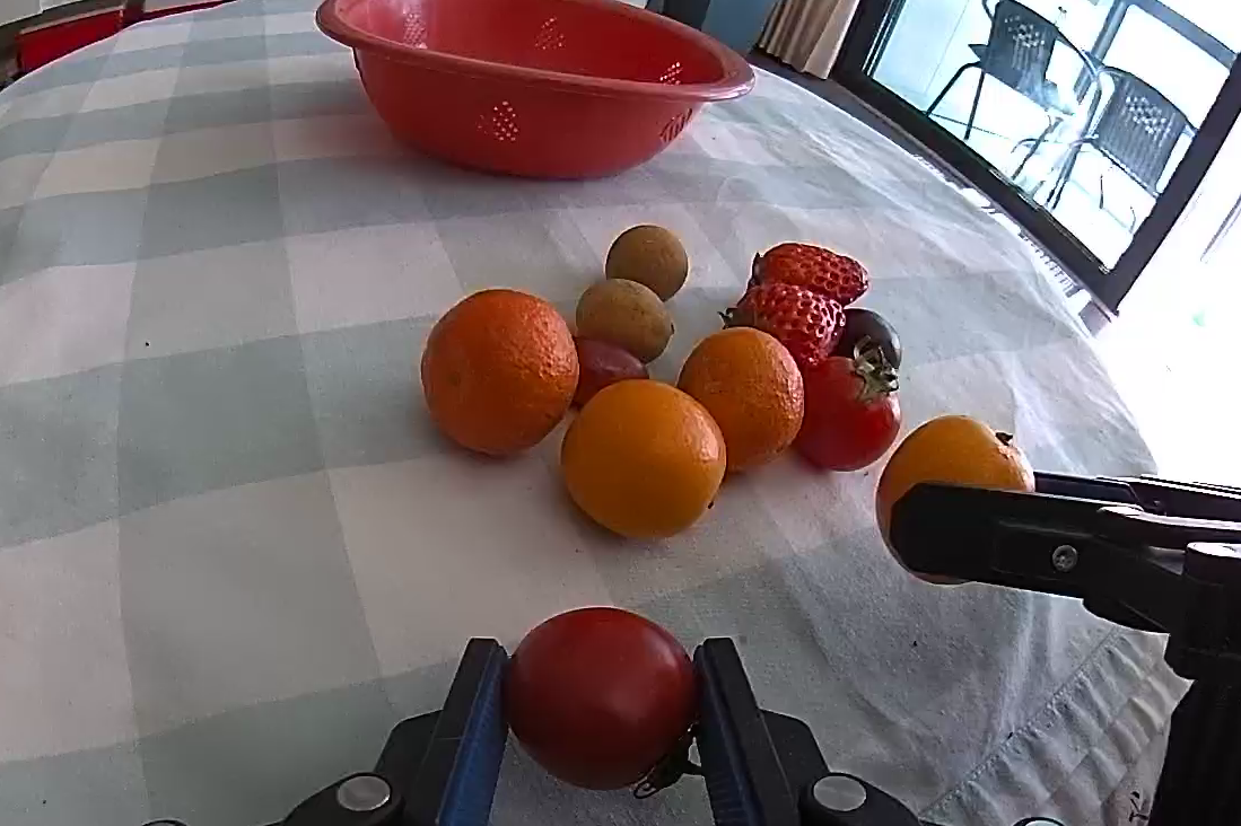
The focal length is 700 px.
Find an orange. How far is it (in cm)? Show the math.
Location: (641, 456)
Endpoints: (579, 414), (708, 506)
Span in the image = sqrt((708 - 579)^2 + (506 - 414)^2) = 158 px
Actual span ≈ 3.6 cm
Depth = focal length * actual span / span in the image = 700 * 3.6 / 158 = 15.9 cm
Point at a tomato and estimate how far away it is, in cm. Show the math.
Location: (597, 679)
Endpoints: (537, 627), (662, 759)
Span in the image = sqrt((662 - 537)^2 + (759 - 627)^2) = 182 px
Actual span ≈ 3.0 cm
Depth = focal length * actual span / span in the image = 700 * 3.0 / 182 = 11.5 cm
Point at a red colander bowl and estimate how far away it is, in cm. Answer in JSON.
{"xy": [522, 79], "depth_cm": 20.1}
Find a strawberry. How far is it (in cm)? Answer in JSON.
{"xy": [804, 318], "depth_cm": 19.6}
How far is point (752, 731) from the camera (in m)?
0.09
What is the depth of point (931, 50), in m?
2.20
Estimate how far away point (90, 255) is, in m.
0.19
